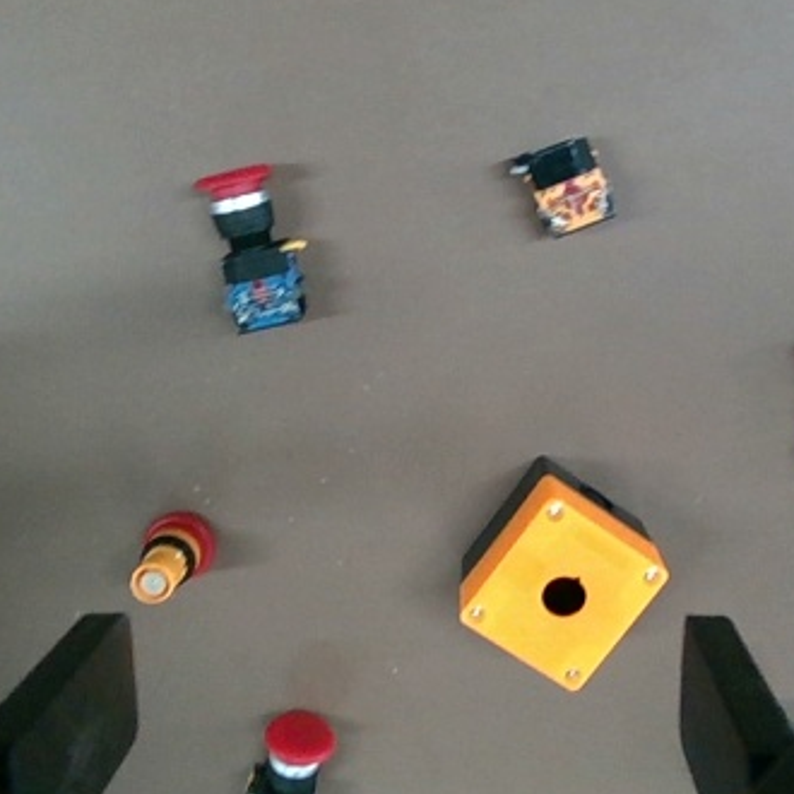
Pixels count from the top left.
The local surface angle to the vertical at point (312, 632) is 90°.
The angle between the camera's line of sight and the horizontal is 74°.
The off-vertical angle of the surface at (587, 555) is 89°.
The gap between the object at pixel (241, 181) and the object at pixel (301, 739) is 28.7 cm.
